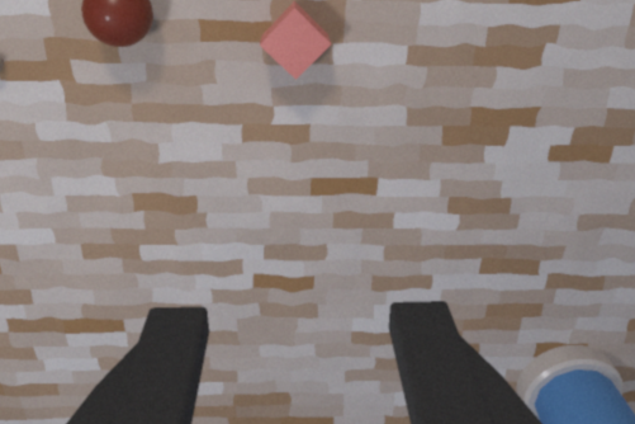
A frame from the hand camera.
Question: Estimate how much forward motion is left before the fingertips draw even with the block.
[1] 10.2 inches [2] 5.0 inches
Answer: 1

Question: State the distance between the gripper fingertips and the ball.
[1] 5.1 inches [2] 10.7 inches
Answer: 2

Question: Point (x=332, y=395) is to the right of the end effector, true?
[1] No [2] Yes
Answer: 2

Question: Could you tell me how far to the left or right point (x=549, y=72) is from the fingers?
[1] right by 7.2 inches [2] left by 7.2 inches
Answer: 1

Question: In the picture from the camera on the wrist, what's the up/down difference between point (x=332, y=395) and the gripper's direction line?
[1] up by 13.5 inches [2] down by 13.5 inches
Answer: 2

